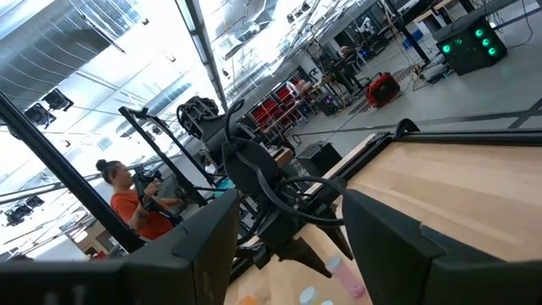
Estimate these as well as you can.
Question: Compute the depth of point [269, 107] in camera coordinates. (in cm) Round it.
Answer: Its depth is about 540 cm.

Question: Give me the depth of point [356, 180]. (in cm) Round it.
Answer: Point [356, 180] sits about 75 cm away.

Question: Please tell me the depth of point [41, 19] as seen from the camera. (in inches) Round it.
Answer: 83 in or so.

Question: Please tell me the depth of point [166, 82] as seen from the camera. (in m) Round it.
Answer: That's 4.94 m.

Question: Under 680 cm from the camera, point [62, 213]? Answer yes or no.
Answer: Yes.

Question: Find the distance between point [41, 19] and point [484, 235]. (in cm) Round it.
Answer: They're about 292 cm apart.

